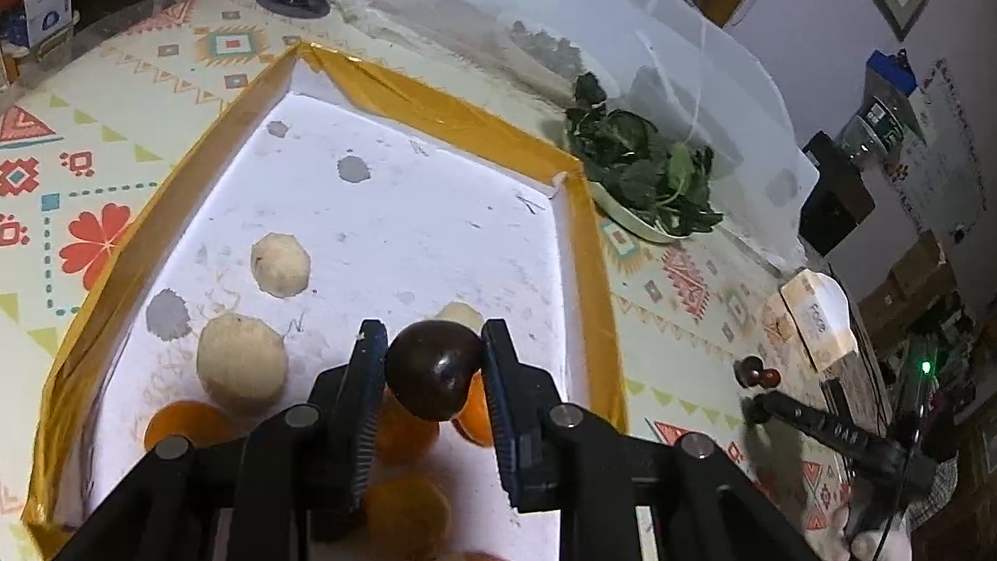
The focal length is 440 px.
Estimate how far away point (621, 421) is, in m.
0.18
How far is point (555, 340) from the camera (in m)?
0.25
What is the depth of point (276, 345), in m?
0.15
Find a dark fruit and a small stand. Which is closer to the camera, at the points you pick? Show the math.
Dark fruit: at (432, 364), depth ≈ 11.3 cm
Small stand: at (295, 2), depth ≈ 40.3 cm
Depths: 11.3 < 40.3
Answer: dark fruit
